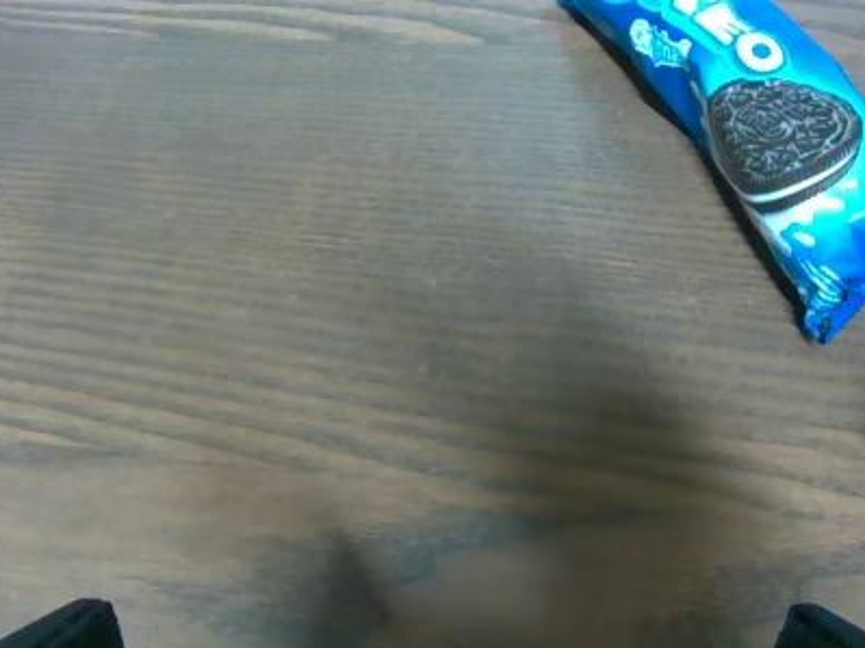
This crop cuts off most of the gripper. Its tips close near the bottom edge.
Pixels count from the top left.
Prompt: How far must you still advance to be level with the blue Oreo packet near (857, 213) (inches)?
Response: 4.4

Prompt: sideways move needed to align with the blue Oreo packet near (857, 213) (inches)?
Response: right: 4.3

Prompt: on the wrist cam picture how far up or down is the blue Oreo packet near (857, 213) from where the fingers aim
Report lengths in inches.
Response: up: 1.3

